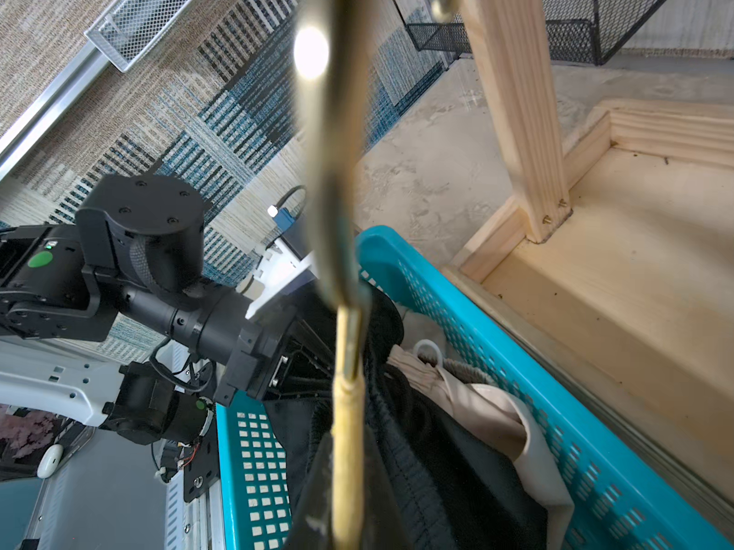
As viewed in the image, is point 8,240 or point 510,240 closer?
point 8,240

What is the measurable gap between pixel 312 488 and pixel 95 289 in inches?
9.43

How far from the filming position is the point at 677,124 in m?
0.294

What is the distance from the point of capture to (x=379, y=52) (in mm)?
627

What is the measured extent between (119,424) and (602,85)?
2.417 ft

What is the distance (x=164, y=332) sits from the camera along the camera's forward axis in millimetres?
240

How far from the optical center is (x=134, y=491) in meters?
0.498

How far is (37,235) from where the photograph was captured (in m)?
0.224

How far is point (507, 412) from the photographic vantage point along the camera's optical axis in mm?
211

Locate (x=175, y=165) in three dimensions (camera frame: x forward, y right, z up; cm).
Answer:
(56.8, -37.0, 19.6)

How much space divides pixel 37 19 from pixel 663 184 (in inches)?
30.88

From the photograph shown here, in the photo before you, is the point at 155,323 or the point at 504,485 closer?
the point at 504,485

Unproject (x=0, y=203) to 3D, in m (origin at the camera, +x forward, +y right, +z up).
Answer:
(0.479, -0.621, 0.113)

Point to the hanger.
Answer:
(347,428)

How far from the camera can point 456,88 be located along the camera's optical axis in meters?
0.582

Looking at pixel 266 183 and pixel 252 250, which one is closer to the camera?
pixel 266 183

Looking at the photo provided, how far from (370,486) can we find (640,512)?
0.167 m

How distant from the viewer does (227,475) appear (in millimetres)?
277
